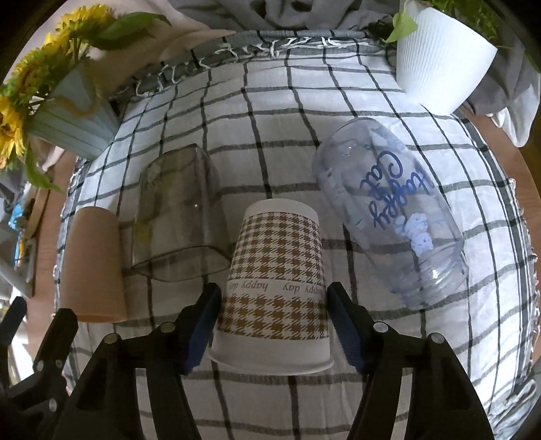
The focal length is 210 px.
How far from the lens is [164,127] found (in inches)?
9.03

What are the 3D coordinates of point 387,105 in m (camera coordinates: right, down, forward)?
(0.142, -0.158, 0.195)

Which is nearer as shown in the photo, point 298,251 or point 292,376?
point 298,251

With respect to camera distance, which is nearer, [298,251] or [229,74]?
[298,251]

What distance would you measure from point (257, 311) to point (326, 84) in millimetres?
272

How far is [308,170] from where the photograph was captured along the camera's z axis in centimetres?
17.8

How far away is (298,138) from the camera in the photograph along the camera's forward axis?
19.1cm

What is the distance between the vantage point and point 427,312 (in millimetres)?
127

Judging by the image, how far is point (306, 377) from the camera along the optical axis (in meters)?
0.13

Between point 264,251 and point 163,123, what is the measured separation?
255mm

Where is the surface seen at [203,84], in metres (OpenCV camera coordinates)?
(-0.109, -0.230, 0.249)

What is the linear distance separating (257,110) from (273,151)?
70 mm

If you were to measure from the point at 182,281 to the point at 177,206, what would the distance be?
0.245ft

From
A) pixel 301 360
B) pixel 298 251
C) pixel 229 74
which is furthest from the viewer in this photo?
pixel 229 74

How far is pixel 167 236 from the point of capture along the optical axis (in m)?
0.11

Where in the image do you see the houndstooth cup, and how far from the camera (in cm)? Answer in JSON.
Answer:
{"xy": [275, 271], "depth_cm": 9.8}

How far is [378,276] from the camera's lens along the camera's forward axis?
143mm

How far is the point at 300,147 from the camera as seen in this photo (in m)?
0.19
